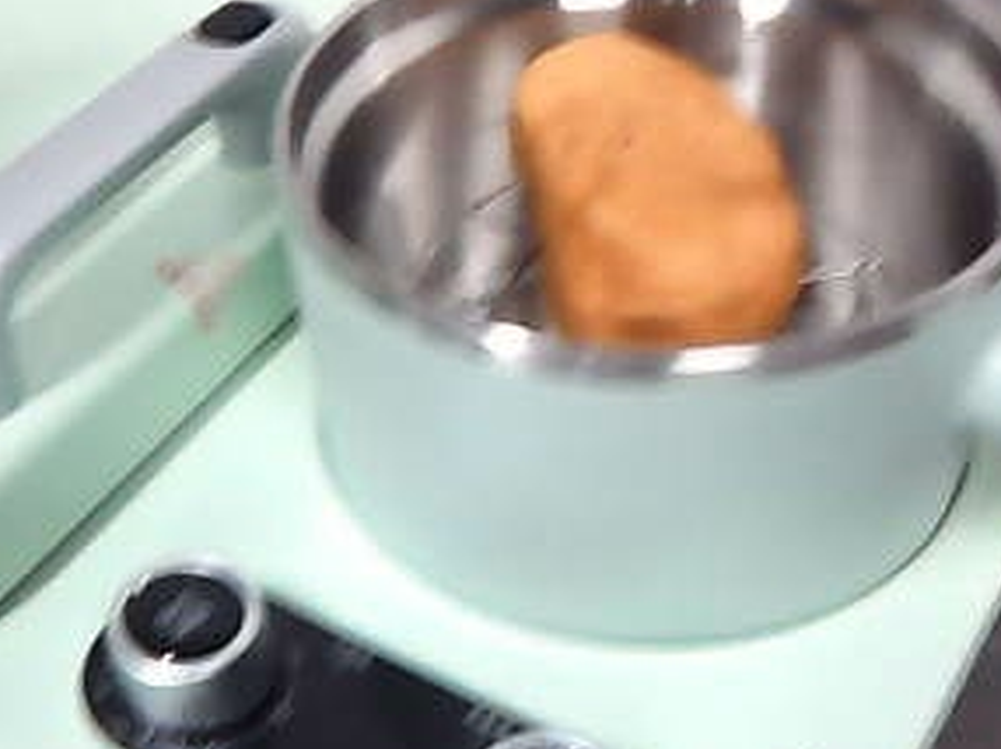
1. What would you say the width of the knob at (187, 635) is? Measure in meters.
The knob at (187, 635): about 0.035 meters.
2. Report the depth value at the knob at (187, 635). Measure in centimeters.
32.6 centimeters.
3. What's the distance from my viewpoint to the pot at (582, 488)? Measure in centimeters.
Its depth is about 30.3 centimeters.
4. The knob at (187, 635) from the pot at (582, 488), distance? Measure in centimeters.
Around 8.7 centimeters.
